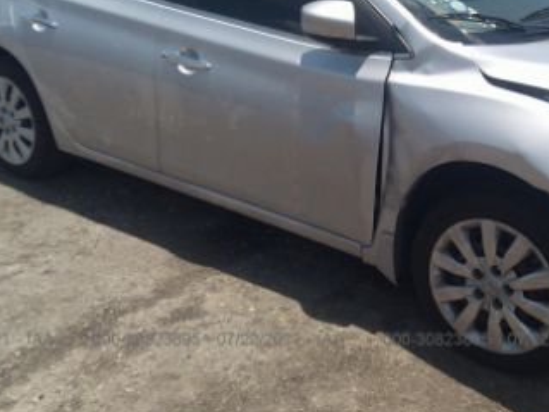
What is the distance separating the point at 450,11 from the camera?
3170 mm

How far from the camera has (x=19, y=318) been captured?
11.6ft

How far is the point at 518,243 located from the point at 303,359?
0.96m

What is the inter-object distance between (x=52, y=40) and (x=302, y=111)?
1672 mm

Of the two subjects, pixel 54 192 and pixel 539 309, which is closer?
pixel 539 309

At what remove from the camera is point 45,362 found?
10.6 feet

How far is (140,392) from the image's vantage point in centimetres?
304

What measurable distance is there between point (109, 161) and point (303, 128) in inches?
55.0

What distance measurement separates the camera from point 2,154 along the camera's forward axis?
192 inches

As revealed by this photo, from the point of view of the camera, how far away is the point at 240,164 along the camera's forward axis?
11.8 feet

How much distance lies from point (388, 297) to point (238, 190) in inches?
32.2

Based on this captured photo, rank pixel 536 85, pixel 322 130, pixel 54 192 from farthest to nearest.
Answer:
pixel 54 192 > pixel 322 130 > pixel 536 85

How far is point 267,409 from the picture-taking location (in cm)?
292

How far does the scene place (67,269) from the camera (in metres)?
3.91

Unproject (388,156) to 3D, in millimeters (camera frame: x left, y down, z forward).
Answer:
(-433, -189, 3050)

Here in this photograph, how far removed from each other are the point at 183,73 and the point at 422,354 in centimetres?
161

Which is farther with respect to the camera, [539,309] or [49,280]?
[49,280]

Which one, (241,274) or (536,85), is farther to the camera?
(241,274)

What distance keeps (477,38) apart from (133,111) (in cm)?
175

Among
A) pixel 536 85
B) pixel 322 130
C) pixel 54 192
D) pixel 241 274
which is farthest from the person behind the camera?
pixel 54 192

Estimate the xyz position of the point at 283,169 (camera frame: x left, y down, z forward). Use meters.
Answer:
(-0.04, -0.15, 3.42)

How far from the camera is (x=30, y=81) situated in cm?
453

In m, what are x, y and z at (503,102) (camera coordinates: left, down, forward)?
(-0.79, -0.36, 2.72)
